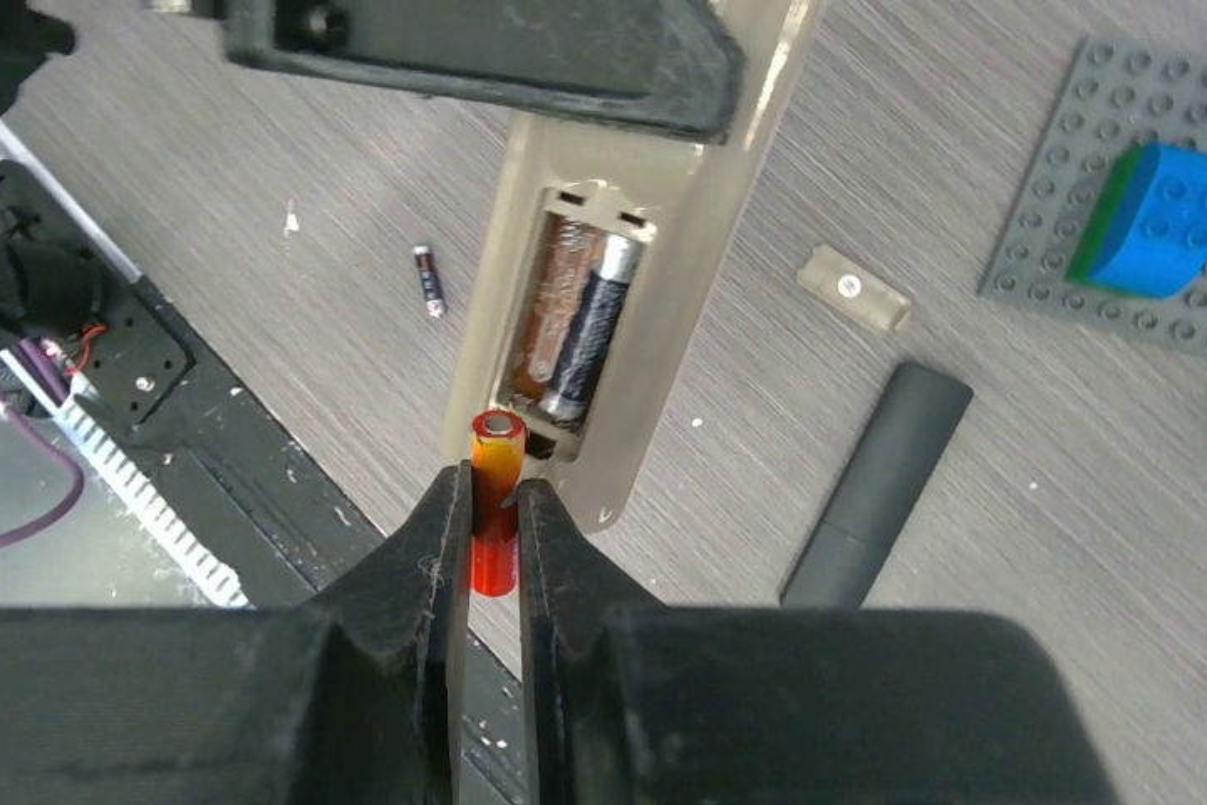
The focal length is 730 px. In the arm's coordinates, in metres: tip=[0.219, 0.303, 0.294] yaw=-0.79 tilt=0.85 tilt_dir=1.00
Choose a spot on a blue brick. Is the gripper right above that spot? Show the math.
Blue brick: pixel (1160, 235)
Where the gripper would land: (623, 407)
Gap right in the picture ≈ 0.234 m
Gap up in the picture ≈ 0.081 m
Picture right, in the arm's axes = (cos(yaw), sin(yaw)) = (cos(-0.79), sin(-0.79)) = (0.704, -0.710)
Picture up, in the arm's axes = (-sin(yaw), cos(yaw)) = (0.710, 0.704)
Move = gap right · picture right + gap up · picture up = 0.234 · (0.704, -0.710) + 0.081 · (0.710, 0.704) = (0.222, -0.109) m
Target = tip + move = (0.219, 0.303) + (0.222, -0.109) = (0.441, 0.194) m
Length of the move = √(0.222² + (-0.109)²) = 0.247 m
Lined up (within 0.02 m)? 0.247 ≥ 0.02, so no
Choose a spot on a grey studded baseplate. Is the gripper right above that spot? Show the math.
Grey studded baseplate: pixel (1140, 93)
Where the gripper would land: (623, 407)
Gap right in the picture ≈ 0.243 m
Gap up in the picture ≈ 0.154 m
Picture right, in the arm's axes = (cos(yaw), sin(yaw)) = (cos(-0.79), sin(-0.79)) = (0.704, -0.710)
Picture up, in the arm's axes = (-sin(yaw), cos(yaw)) = (0.710, 0.704)
Move = gap right · picture right + gap up · picture up = 0.243 · (0.704, -0.710) + 0.154 · (0.710, 0.704) = (0.280, -0.064) m
Target = tip + move = (0.219, 0.303) + (0.280, -0.064) = (0.499, 0.239) m
Length of the move = √(0.280² + (-0.064)²) = 0.287 m
Lined up (within 0.02 m)? 0.287 ≥ 0.02, so no
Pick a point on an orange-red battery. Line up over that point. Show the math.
Orange-red battery: pixel (498, 428)
Where the gripper would land: (623, 407)
Gap right in the picture ≈ 0.004 m
Gap up in the picture ≈ 0.013 m (measured parallel to the ground, though from here the point appears below the landing spot)
Picture right, in the arm's axes = (cos(yaw), sin(yaw)) = (cos(-0.79), sin(-0.79)) = (0.704, -0.710)
Picture up, in the arm's axes = (-sin(yaw), cos(yaw)) = (0.710, 0.704)
Move = gap right · picture right + gap up · picture up = 0.004 · (0.704, -0.710) + 0.013 · (0.710, 0.704) = (0.012, 0.006) m
Target = tip + move = (0.219, 0.303) + (0.012, 0.006) = (0.231, 0.309) m
Length of the move = √(0.012² + 0.006²) = 0.013 m
Lined up already (within 0.02 m)? 0.013 < 0.02, so yes
